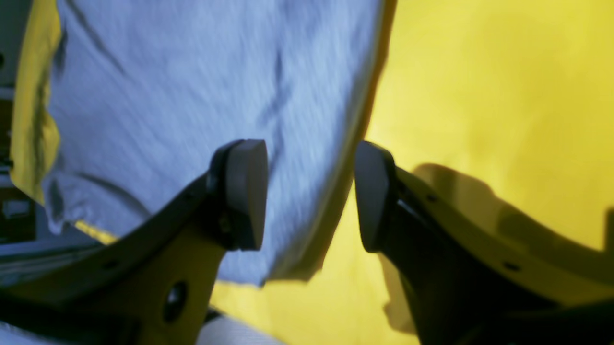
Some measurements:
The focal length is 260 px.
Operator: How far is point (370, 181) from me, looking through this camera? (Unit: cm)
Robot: 9.9cm from the camera.
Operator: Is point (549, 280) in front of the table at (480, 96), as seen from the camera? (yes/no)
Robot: yes
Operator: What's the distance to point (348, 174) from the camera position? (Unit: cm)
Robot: Around 17.3cm.
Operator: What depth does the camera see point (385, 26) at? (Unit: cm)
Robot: I'd say 16.2cm.
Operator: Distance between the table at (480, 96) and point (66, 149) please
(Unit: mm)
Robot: About 550mm apart.
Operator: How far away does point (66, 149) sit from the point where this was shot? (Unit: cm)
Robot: 41.4cm or so.
